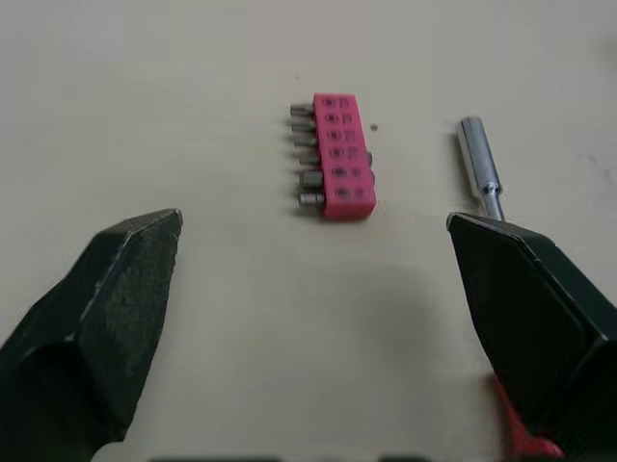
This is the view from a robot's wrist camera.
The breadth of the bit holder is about 1 inch.
